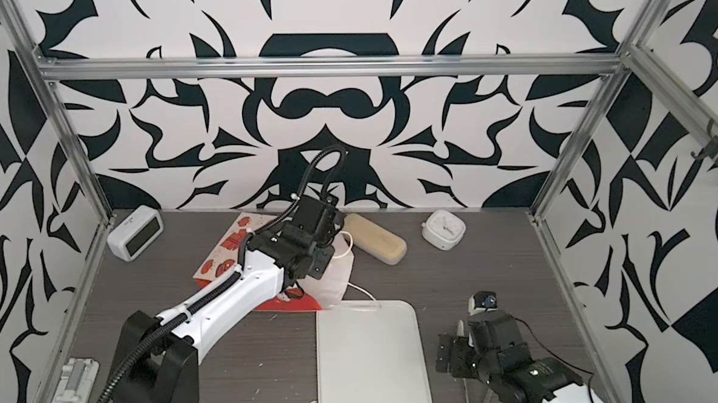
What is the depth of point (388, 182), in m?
1.215
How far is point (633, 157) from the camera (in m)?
0.934
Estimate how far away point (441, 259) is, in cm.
113.7
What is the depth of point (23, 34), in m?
0.887
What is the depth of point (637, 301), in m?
0.919
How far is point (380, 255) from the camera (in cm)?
111.7
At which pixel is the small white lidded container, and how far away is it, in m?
(444, 229), 1.148 m
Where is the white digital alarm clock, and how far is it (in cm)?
(139, 231), 109.5 cm
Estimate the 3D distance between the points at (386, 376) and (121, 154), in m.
0.822
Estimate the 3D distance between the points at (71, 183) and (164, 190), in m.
0.223
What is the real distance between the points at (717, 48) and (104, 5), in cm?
106.8
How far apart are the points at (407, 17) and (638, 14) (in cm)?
44.4
